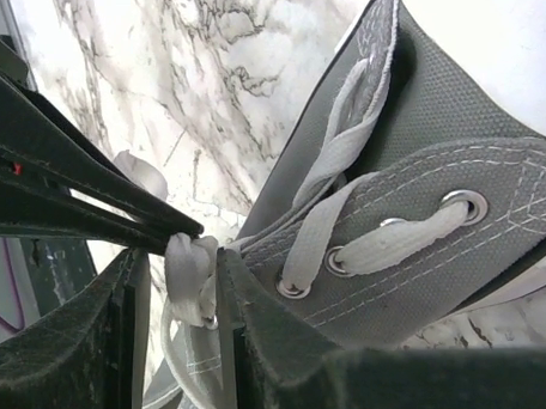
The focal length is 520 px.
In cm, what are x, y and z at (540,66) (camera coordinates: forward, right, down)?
(10.8, 5.1, -2.7)

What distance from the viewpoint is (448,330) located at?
0.175 metres

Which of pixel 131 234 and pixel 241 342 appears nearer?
pixel 241 342

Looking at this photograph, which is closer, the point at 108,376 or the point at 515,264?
the point at 108,376

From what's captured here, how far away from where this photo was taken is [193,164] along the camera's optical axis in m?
0.267

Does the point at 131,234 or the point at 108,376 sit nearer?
the point at 108,376

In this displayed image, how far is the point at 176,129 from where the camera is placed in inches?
10.82

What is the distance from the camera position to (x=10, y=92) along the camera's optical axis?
0.113 m

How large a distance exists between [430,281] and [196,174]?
15.9cm

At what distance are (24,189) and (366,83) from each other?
8.8 centimetres

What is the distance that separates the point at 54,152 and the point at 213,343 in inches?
2.89

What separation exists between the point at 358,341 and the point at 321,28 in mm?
119

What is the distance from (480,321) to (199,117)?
0.515 ft

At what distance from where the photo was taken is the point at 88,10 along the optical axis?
1.120 feet

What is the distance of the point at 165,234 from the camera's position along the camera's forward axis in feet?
0.487

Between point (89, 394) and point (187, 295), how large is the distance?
8.4 cm

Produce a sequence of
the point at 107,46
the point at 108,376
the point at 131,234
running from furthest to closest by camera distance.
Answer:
the point at 107,46 → the point at 131,234 → the point at 108,376

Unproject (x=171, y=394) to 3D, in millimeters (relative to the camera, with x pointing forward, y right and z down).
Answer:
(194, -38, 72)

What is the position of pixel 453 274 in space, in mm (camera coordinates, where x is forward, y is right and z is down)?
(129, 41, 16)

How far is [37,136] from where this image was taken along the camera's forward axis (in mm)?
119

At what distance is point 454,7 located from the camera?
0.384 ft

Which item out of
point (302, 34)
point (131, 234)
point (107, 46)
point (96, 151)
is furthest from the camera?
point (107, 46)

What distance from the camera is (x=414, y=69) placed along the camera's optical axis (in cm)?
12.5
